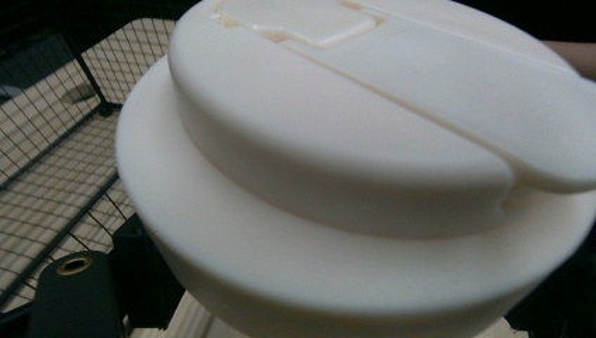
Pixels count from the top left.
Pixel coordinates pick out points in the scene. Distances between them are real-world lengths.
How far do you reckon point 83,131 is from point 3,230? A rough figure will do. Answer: 5 inches
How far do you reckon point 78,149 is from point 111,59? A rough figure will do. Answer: 9 inches
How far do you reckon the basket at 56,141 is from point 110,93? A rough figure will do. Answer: 4 inches
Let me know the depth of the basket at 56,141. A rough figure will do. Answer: 14 inches
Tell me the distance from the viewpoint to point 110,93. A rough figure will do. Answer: 17 inches
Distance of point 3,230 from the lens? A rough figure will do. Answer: 11 inches
